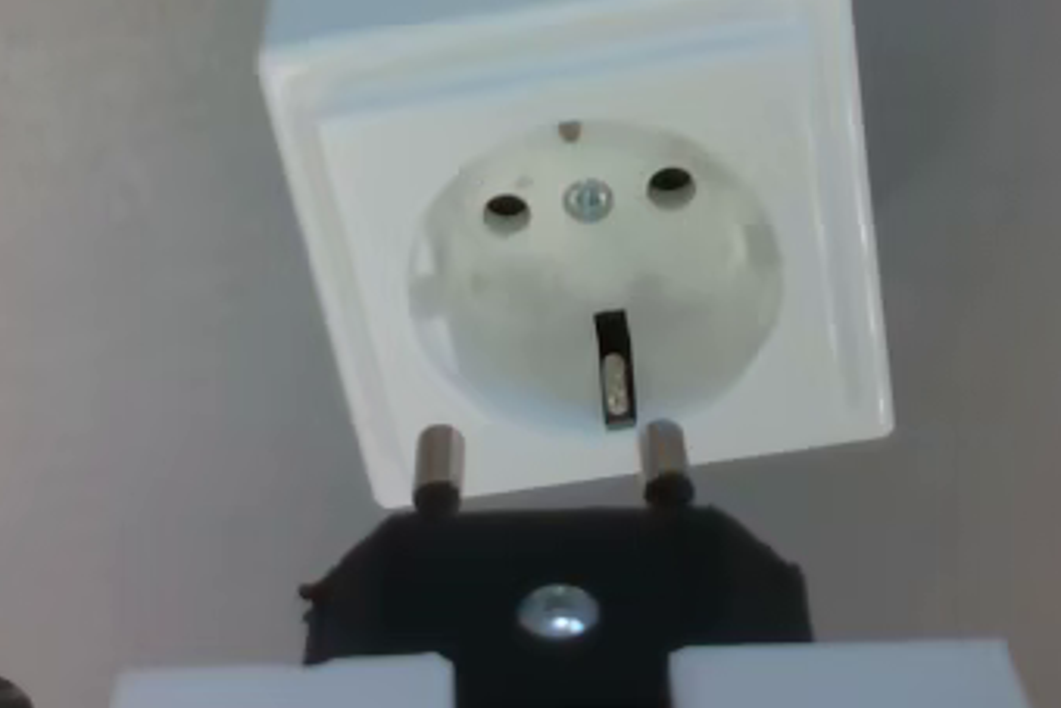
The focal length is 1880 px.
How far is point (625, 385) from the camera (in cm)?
21.2
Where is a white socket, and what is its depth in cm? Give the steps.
Pixel: (560, 63)
Edge pixels: (296, 204), (860, 115)
Size in pixels = √((860 − 296)² + (204 − 115)²) = 571 px
Real size ≈ 5.9 cm
Depth = focal length × real size / size in pixels = 1880 × 5.9 / 571 = 19.4 cm
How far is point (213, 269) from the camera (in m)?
0.258
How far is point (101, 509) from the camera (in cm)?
27.8
